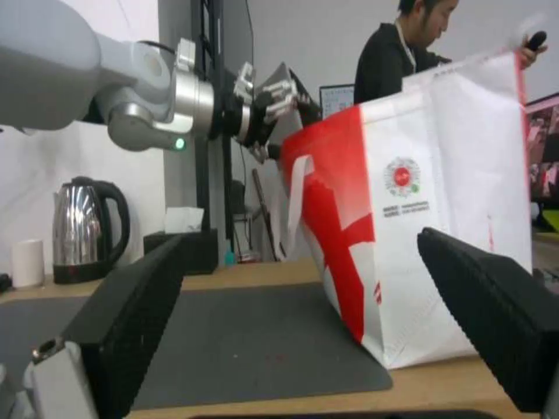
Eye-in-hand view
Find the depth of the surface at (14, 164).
Roughly 35.7 in
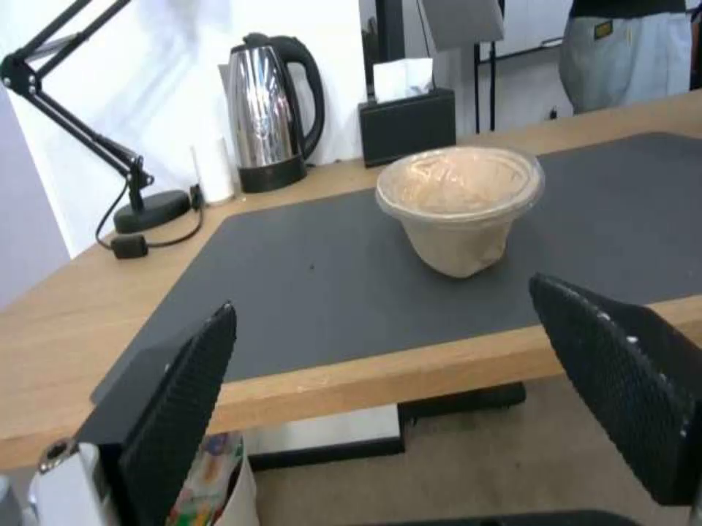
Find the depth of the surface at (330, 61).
Roughly 30.8 in
